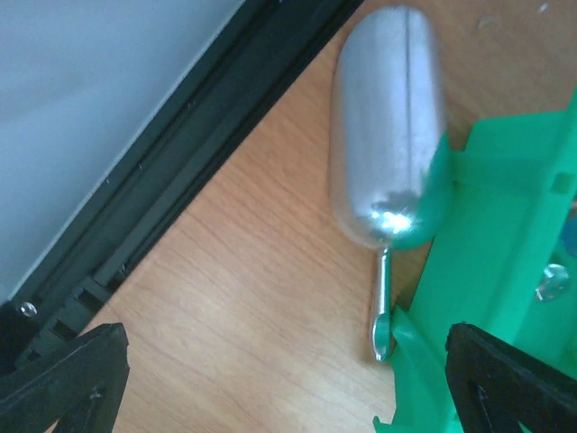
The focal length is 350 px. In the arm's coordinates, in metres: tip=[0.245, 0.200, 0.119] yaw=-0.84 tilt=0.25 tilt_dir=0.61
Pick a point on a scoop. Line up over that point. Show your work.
Scoop: at (391, 194)
Spot straight below the gripper: (282, 246)
Gap right in the image ≈ 0.051 m
Gap up in the image ≈ 0.033 m
Image right, in the arm's axes = (cos(yaw), sin(yaw)) = (cos(-0.84), sin(-0.84)) = (0.667, -0.745)
Image up, in the arm's axes = (-sin(yaw), cos(yaw)) = (0.745, 0.667)
Move = gap right × image right + gap up × image up = 0.051 × (0.667, -0.745) + 0.033 × (0.745, 0.667) = (0.059, -0.016) m
Goal = tip + move = (0.245, 0.200) + (0.059, -0.016) = (0.304, 0.184) m
Length of the move = √(0.059² + (-0.016)²) = 0.061 m
Lined up to begin with (within 0.02 m)? 0.061 ≥ 0.02, so no
